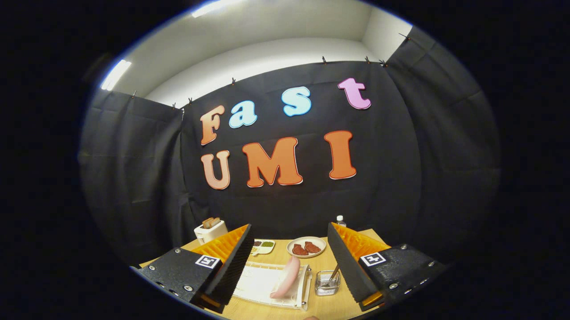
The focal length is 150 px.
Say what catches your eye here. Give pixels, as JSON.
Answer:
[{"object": "clear bottle", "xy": [341, 220]}]

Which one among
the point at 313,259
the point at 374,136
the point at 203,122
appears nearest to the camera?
the point at 313,259

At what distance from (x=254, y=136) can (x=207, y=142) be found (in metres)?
0.42

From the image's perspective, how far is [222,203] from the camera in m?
0.92

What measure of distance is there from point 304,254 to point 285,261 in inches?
3.77

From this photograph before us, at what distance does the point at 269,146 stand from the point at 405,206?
0.94 m

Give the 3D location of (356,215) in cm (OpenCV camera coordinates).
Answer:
(37.7, 32.5, 71.6)

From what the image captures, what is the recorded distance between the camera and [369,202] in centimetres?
70.3

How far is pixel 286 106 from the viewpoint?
0.84 metres

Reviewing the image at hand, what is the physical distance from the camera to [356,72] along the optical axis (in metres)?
0.74

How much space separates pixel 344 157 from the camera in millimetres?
746

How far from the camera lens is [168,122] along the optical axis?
932mm

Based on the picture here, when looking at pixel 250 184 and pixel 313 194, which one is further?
pixel 250 184

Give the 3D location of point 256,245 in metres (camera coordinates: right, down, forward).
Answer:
(-0.178, 0.496, 0.669)

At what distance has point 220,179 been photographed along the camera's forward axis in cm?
92.3

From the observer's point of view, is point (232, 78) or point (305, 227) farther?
point (232, 78)

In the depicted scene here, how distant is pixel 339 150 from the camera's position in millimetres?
755

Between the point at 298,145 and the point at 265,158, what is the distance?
0.21 meters
